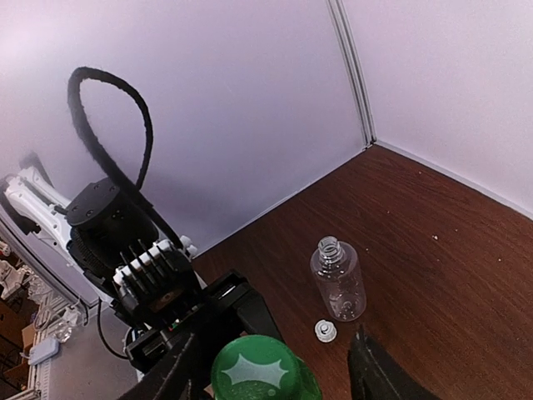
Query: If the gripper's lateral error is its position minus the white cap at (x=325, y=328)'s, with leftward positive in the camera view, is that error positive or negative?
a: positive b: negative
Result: a: positive
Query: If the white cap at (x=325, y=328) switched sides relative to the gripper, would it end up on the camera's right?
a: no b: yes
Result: a: no
